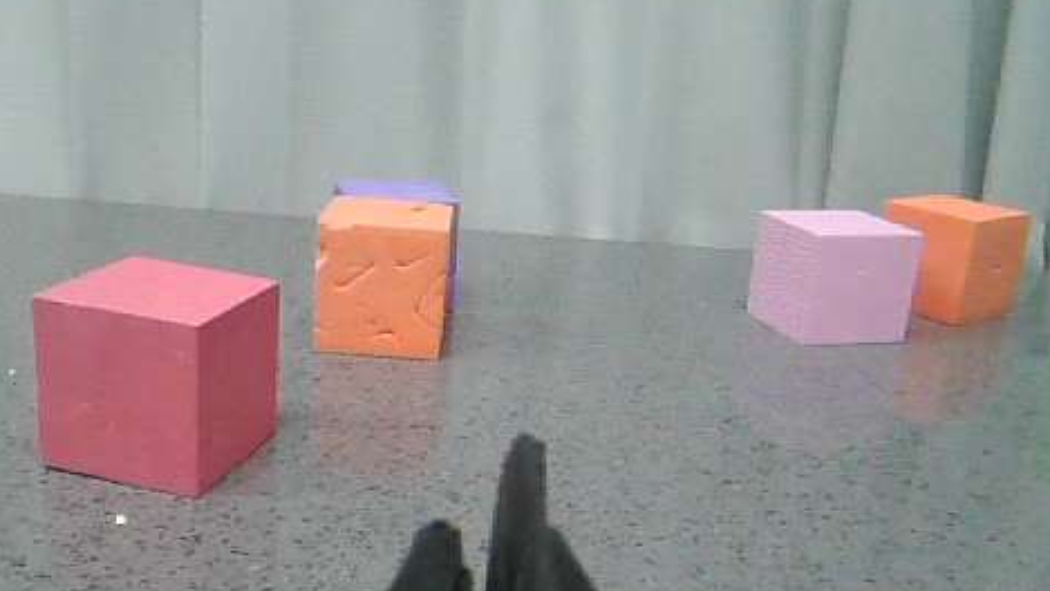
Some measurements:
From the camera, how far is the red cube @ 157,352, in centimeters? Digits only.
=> 35.2
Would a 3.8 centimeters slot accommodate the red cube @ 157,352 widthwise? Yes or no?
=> No.
